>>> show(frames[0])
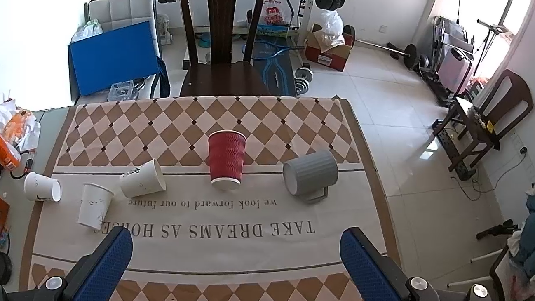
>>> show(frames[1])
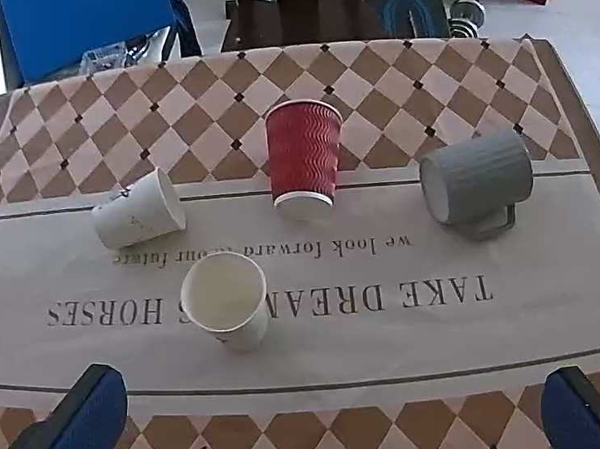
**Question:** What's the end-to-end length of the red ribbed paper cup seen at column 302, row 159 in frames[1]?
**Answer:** 0.131 m

